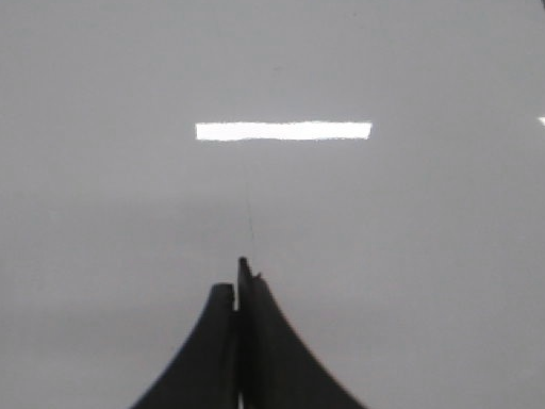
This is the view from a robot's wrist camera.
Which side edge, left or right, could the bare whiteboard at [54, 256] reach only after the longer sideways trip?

right

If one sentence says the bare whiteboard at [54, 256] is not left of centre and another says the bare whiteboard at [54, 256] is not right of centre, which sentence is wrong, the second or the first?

the first

